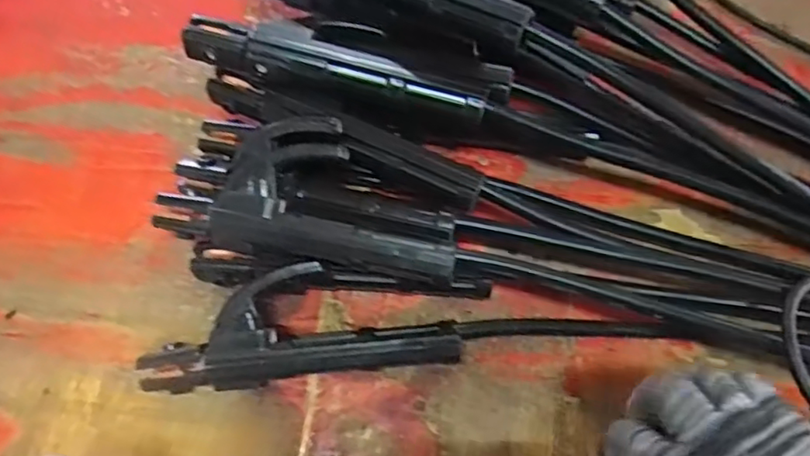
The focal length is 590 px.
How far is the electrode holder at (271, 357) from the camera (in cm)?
37.4
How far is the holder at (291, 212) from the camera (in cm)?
37.5
